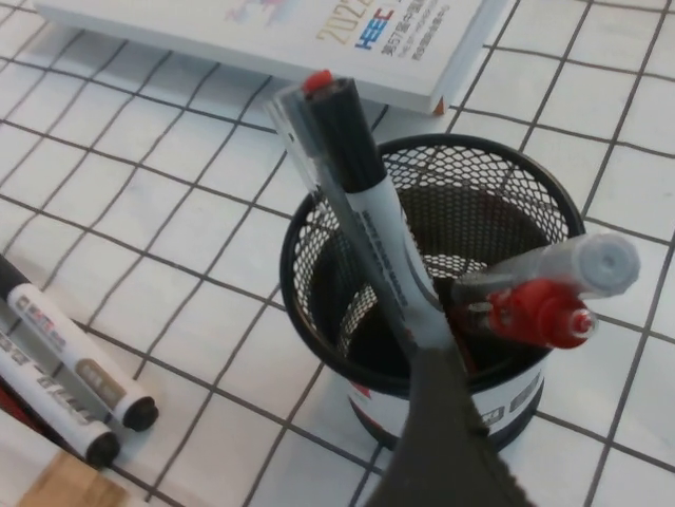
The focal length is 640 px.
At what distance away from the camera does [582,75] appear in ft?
1.108

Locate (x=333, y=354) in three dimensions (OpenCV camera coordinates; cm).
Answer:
(0.1, 2.6, 17.8)

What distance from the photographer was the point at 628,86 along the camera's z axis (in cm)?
32.8

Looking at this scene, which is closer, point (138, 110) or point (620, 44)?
point (620, 44)

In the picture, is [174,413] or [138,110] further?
[138,110]

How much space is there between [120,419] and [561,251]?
8.07 inches

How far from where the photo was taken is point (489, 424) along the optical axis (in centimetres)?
21.7

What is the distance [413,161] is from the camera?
0.727 feet

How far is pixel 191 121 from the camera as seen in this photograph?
14.94 inches

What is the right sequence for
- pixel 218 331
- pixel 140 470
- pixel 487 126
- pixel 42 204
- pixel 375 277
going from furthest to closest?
pixel 42 204 → pixel 487 126 → pixel 218 331 → pixel 140 470 → pixel 375 277

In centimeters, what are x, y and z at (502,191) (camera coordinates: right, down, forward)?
(5.8, -2.4, 21.5)

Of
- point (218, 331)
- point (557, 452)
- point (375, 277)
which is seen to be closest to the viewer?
point (375, 277)

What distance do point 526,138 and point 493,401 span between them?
17.1 centimetres

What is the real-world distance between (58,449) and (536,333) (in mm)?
220

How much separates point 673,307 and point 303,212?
16.4 centimetres

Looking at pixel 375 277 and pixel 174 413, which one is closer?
pixel 375 277

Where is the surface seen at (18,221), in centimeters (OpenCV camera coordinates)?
(-17.6, -2.3, 36.4)

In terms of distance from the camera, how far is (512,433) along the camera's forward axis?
24.4 centimetres

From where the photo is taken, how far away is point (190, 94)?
0.392m

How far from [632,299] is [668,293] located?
15 millimetres

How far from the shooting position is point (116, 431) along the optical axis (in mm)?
284

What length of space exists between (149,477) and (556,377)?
0.569 feet

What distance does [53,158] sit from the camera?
0.386m
